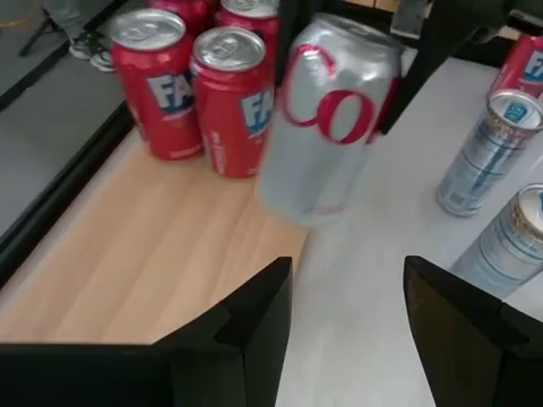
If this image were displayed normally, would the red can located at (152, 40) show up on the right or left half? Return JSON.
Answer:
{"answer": "left"}
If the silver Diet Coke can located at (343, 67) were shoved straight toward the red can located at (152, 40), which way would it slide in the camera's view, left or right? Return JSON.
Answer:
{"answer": "left"}
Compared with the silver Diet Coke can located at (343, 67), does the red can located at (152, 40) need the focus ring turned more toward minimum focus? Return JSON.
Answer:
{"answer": "no"}
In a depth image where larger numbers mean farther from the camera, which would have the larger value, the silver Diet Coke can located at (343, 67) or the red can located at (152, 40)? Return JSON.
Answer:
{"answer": "the red can"}
